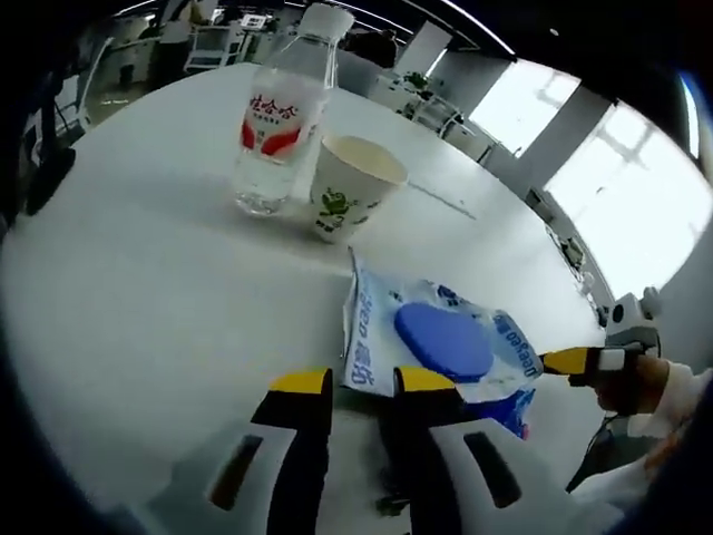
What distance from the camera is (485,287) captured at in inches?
11.68

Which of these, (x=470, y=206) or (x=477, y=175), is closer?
(x=470, y=206)

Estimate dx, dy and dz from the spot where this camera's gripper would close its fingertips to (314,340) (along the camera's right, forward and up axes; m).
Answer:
(-0.030, 0.027, -0.001)

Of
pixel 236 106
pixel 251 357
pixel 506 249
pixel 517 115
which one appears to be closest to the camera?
pixel 251 357

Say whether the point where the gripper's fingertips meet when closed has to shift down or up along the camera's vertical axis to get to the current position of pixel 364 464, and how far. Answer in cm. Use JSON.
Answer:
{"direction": "down", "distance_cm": 7.6}

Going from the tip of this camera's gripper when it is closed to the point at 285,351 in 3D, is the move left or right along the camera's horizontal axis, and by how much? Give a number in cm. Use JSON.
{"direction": "left", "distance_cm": 4.7}

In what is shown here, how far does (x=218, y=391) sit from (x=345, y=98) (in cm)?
77.1

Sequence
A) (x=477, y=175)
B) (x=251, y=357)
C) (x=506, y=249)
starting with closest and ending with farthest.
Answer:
(x=251, y=357)
(x=506, y=249)
(x=477, y=175)

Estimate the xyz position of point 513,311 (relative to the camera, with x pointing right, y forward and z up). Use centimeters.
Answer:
(22.7, 30.0, -7.1)

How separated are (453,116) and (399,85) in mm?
842

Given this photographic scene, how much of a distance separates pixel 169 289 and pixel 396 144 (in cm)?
51.3

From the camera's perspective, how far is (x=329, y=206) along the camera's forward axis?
0.177m

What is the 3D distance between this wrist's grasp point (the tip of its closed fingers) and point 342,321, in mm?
49

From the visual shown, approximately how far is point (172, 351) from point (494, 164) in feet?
5.165

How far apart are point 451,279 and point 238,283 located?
0.227 m

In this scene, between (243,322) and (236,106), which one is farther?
(236,106)

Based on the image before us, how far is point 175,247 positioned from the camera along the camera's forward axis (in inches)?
5.33

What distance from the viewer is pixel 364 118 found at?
52.0cm

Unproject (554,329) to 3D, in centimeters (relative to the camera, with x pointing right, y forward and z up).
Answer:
(40.0, 35.8, -13.5)

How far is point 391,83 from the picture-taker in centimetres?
232.0

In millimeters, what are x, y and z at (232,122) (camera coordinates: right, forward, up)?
(-195, 264, 214)

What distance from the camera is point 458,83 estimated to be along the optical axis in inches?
146.07

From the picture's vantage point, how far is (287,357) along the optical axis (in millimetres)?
136

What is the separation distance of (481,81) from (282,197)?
5112mm

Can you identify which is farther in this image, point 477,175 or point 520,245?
point 477,175

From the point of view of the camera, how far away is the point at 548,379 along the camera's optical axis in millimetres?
253

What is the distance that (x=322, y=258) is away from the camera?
0.198m
